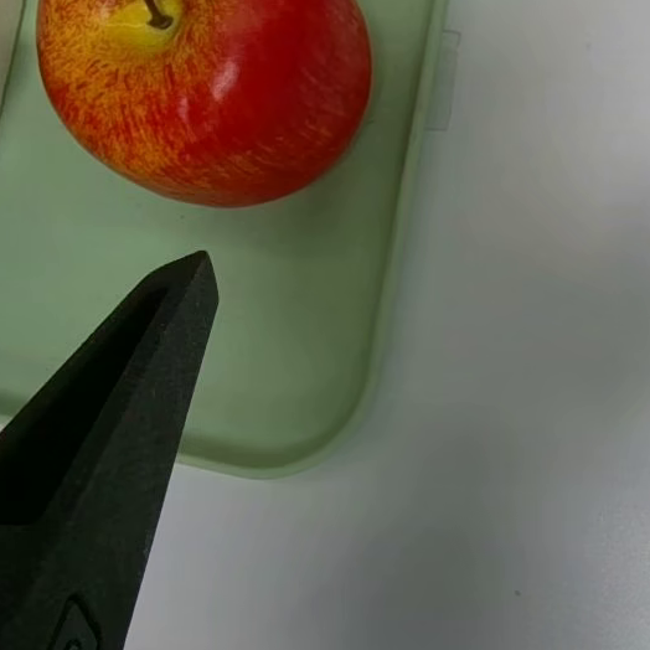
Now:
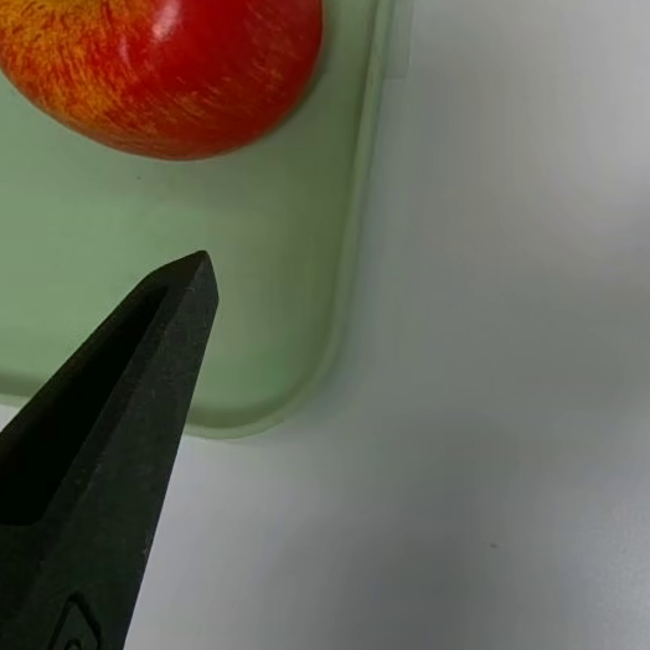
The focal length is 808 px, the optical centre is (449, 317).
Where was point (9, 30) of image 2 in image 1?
[72, 86]
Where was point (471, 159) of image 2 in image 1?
[510, 214]
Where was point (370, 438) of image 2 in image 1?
[401, 484]
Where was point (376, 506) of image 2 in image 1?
[405, 551]
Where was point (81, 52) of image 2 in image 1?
[142, 112]
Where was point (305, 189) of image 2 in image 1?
[346, 236]
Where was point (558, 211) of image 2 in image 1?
[594, 269]
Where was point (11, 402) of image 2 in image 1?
hidden
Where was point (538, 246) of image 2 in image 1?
[573, 302]
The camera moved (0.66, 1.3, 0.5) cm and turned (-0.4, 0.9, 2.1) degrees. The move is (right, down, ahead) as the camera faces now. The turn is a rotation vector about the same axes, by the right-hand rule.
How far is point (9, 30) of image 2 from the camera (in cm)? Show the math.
In image 1: (72, 86)
Lens distortion: small
Without the rotation = (72, 86) rotated by (0.4, -0.9, -2.1) degrees = (47, 92)
Disparity in y = 92 − 30 = 62 px
Pixels from centre = 92 − 317 = -225 px
Depth = (focal length × move down − pixels from centre × move ahead) ÷ disparity = (808 × 1.3 − (-225) × 0.5) ÷ 62 = (1050.4 − (-112.5)) ÷ 62 = 1162.9 ÷ 62 = 18.8 cm
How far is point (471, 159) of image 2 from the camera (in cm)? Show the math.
In image 1: (510, 214)
Lens distortion: small
Without the rotation = (510, 214) rotated by (0.4, -0.9, -2.1) degrees = (493, 206)
Disparity in y = 206 − 159 = 47 px
Pixels from centre = 206 − 317 = -111 px
Depth = (focal length × move down − pixels from centre × move ahead) ÷ disparity = (808 × 1.3 − (-111) × 0.5) ÷ 47 = (1050.4 − (-55.5)) ÷ 47 = 1105.9 ÷ 47 = 23.5 cm
